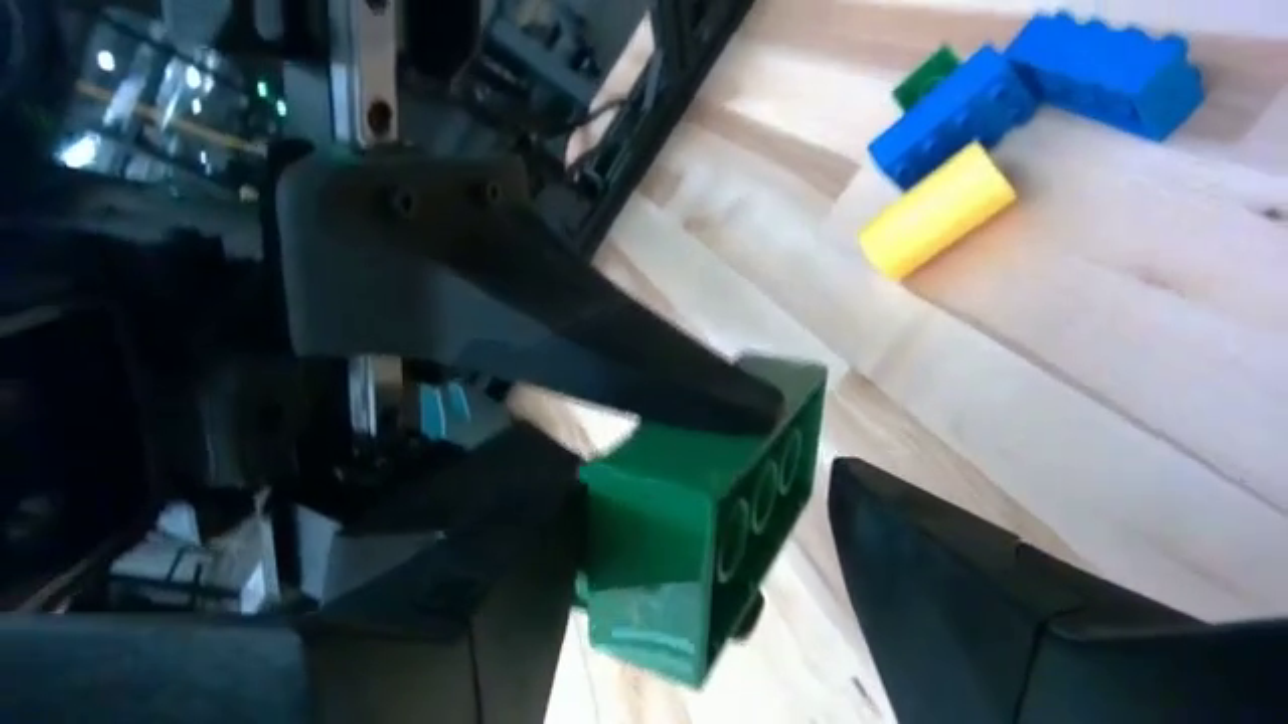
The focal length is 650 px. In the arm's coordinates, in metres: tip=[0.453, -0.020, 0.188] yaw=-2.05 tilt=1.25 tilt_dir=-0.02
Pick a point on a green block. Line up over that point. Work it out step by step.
Green block: pixel (699, 493)
Where the gripper would land: (709, 482)
Gap right in the picture ~ 0.011 m
Gap up in the picture ~ -0.011 m
Picture right, in the arm's axes = (cos(yaw), sin(yaw)) = (cos(-2.05), sin(-2.05)) = (-0.461, -0.887)
Picture up, in the arm's axes = (-sin(yaw), cos(yaw)) = (0.887, -0.461)
Move = gap right * picture right + gap up * picture up = 0.011 * (-0.461, -0.887) + (-0.011) * (0.887, -0.461) = (-0.015, -0.005) m
Goal = tip + move = (0.453, -0.020) + (-0.015, -0.005) = (0.438, -0.025) m
Length of the move = sqrt((-0.015)**2 + (-0.005)**2) = 0.016 m
Already lined up (within 0.02 m)? 0.016 < 0.02, so yes
